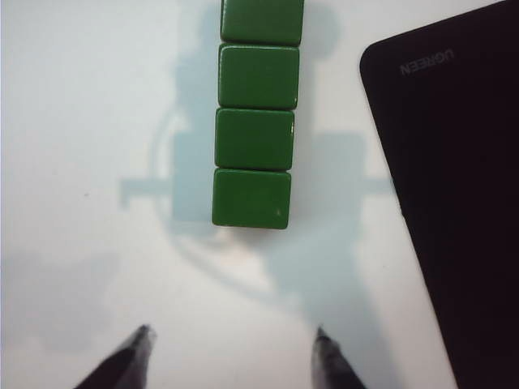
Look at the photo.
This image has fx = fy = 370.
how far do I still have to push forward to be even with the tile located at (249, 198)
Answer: About 0.115 meters.
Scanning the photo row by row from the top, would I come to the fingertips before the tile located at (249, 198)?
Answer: No.
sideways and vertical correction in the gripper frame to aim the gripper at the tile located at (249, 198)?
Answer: 0.001 meters to the left / 0.022 meters down.
